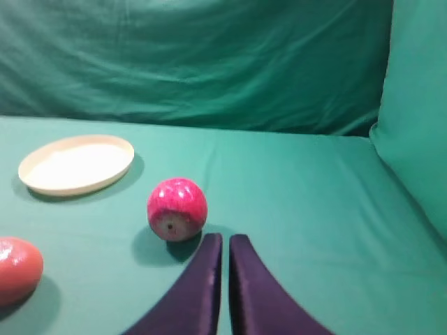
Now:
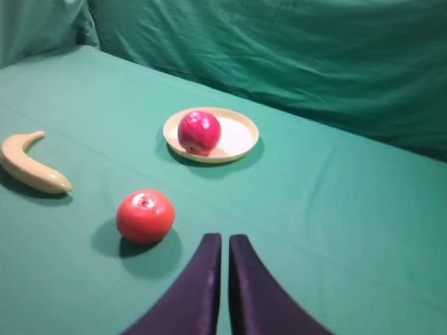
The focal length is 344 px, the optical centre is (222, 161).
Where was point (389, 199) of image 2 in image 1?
[273, 177]
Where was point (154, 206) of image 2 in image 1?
[10, 255]
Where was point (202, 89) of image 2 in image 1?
[64, 124]
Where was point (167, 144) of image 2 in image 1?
[27, 188]
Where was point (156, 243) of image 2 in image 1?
[26, 301]
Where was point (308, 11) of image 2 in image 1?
[150, 21]
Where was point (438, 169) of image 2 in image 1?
[307, 140]
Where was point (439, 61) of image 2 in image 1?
[279, 44]
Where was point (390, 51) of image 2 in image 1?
[236, 44]
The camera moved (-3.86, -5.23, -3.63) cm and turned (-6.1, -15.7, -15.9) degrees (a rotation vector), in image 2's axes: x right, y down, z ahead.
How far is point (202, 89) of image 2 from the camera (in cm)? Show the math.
Match in image 1: (64, 124)
Lens distortion: small
Corrected for the turn = (64, 124) rotated by (6.1, 15.7, 15.9) degrees = (184, 64)
Disparity in y = 64 − 89 = -25 px
Pixels from centre = 64 − 161 = -97 px
Depth = (focal length × move down − pixels from centre × move ahead) / disparity = (344 × (-5.23) − (-97) × (-3.63)) / (-25) = (-1799.12 − 352.11) / (-25) = -2151.23 / (-25) = 86.0 cm
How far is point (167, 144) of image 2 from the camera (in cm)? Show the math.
Match in image 1: (27, 188)
Lens distortion: small
Corrected for the turn = (27, 188) rotated by (6.1, 15.7, 15.9) degrees = (141, 114)
Disparity in y = 114 − 144 = -30 px
Pixels from centre = 114 − 161 = -47 px
Depth = (focal length × move down − pixels from centre × move ahead) / disparity = (344 × (-5.23) − (-47) × (-3.63)) / (-30) = (-1799.12 − 170.61) / (-30) = -1969.73 / (-30) = 65.7 cm
